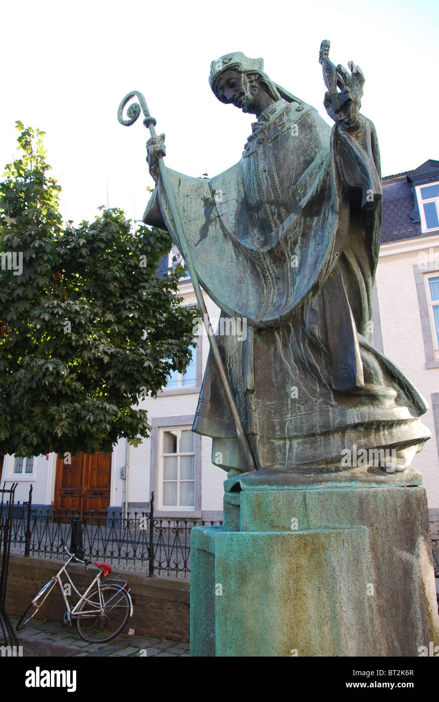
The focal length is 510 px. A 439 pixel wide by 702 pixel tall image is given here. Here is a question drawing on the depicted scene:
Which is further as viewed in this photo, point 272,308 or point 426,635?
point 272,308

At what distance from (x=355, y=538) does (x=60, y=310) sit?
22.6 ft

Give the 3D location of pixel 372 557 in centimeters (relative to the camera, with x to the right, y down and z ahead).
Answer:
(64, 86, 212)

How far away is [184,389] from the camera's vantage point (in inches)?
700

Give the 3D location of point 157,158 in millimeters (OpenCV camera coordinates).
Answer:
(-393, -1210, 3213)

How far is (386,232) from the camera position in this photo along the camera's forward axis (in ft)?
52.2

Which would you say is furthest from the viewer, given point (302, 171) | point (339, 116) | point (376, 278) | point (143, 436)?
point (376, 278)

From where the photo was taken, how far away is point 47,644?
6875 mm

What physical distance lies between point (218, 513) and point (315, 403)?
47.8 ft

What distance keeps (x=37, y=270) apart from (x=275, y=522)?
728cm

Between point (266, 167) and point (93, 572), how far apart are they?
7074mm

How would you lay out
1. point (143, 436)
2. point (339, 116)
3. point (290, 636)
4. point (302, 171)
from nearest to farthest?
point (290, 636) → point (339, 116) → point (302, 171) → point (143, 436)

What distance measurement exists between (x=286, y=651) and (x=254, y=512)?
56 centimetres

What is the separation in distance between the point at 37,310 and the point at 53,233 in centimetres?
172

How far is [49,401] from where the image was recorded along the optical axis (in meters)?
8.33

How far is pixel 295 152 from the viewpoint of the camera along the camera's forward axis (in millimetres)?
2920

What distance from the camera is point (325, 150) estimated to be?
275 centimetres

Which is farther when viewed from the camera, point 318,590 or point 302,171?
point 302,171

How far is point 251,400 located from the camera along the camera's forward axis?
8.82 feet

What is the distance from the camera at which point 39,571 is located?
8.72 metres

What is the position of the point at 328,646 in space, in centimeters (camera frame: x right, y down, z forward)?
(42, 114, 197)

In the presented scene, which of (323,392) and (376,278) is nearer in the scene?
(323,392)

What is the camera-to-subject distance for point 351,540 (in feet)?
6.92
